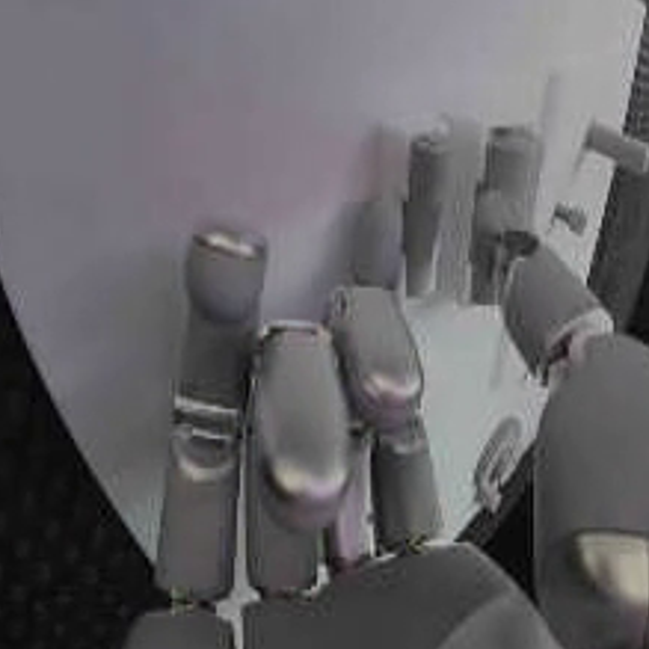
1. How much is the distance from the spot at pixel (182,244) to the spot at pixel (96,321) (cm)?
2.8cm.
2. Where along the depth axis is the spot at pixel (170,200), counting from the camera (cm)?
9.8cm.
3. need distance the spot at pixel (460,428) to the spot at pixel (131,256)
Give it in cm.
21.8cm.
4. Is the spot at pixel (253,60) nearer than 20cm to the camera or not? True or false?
True.
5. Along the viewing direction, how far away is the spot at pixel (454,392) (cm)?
22.5cm.
